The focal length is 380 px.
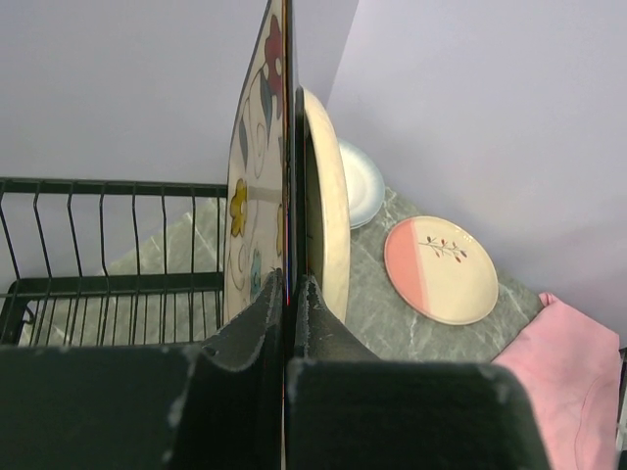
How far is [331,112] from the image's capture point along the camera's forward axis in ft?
2.560

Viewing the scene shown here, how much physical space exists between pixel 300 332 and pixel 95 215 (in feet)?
1.575

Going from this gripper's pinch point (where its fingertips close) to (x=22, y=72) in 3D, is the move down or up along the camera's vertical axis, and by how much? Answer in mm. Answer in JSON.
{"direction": "up", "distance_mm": 150}

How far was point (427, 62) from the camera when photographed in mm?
603

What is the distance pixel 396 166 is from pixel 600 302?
1.396 feet

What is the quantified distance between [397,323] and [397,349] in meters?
0.041

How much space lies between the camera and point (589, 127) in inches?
20.39

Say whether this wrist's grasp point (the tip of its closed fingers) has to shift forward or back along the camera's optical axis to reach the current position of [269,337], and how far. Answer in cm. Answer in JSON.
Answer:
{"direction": "back", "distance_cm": 6.3}

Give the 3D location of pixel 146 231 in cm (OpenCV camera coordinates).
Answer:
(-24.6, -0.9, 56.9)

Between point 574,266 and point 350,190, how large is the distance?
0.402 m

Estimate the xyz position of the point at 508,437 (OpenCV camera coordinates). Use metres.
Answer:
(0.016, 0.016, 0.031)

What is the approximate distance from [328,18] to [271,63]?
1.603 feet

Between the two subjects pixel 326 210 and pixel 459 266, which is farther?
pixel 459 266

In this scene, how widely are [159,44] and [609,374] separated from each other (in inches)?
30.51

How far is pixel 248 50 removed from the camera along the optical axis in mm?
496

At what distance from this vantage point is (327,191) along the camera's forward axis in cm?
16.3

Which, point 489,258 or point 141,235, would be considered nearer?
point 141,235

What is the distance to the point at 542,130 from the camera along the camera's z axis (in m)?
0.556

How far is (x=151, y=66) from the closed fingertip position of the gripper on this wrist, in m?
0.355

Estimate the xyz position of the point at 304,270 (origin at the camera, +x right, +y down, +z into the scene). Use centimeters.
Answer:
(-0.3, 1.3, 14.5)

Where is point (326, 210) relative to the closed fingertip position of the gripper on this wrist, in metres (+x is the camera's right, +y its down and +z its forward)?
(0.012, -0.029, 0.011)

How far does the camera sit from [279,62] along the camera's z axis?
0.160 metres

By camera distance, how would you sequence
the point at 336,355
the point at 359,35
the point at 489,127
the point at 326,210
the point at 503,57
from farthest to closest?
the point at 359,35 → the point at 489,127 → the point at 503,57 → the point at 326,210 → the point at 336,355

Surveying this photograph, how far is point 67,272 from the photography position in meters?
0.487

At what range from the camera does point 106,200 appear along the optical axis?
0.481 m

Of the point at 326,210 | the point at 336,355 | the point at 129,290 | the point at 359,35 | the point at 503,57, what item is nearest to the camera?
the point at 336,355

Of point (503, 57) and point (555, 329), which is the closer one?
point (503, 57)
